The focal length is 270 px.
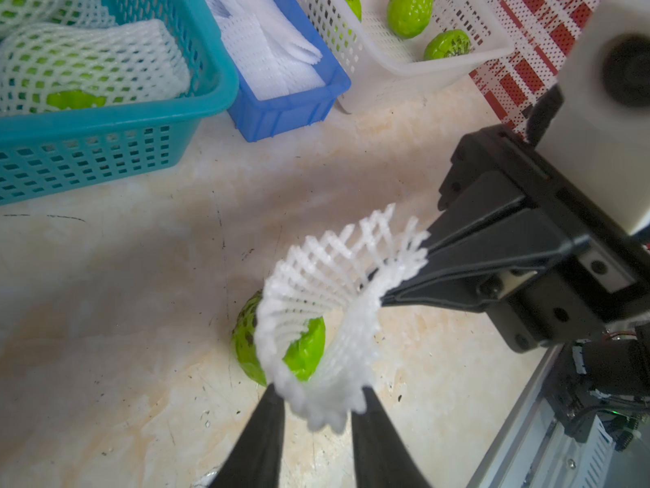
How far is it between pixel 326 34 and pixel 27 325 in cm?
36.7

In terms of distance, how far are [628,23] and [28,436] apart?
1.042 ft

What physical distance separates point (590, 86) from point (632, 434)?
535 millimetres

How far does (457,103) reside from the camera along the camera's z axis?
0.523m

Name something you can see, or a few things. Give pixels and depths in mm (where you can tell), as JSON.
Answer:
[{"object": "fruit", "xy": [302, 353], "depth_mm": 185}, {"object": "net", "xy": [327, 304]}]

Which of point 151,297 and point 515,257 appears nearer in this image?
point 515,257

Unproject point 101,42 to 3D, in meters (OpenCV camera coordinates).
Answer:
(-0.142, -0.120, 0.168)

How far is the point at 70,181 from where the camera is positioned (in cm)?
19.5

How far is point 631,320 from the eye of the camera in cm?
11.9

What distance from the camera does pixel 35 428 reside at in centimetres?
16.4

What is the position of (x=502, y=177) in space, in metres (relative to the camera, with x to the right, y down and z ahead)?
(0.084, -0.030, 0.132)

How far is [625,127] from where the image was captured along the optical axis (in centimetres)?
8.4

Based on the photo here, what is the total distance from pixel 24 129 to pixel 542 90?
76.3 centimetres

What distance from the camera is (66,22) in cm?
21.5

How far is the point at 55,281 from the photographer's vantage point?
7.49 inches

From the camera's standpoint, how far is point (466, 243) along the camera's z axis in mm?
121

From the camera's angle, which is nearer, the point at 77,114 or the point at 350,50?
the point at 77,114

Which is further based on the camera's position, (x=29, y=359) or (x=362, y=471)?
(x=29, y=359)
